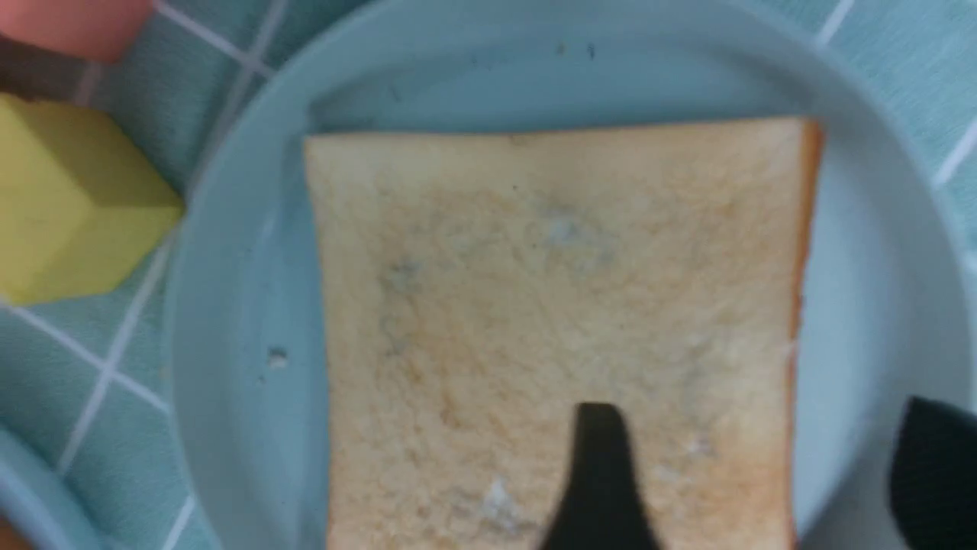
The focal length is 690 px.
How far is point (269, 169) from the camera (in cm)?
17.8
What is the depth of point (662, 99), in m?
0.162
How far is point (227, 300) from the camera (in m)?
0.186
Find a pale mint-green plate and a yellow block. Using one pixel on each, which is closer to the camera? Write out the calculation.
Pale mint-green plate: at (243, 305), depth ≈ 18.8 cm
Yellow block: at (68, 206), depth ≈ 16.0 cm
Comparison: 16.0 < 18.8
Closer: yellow block
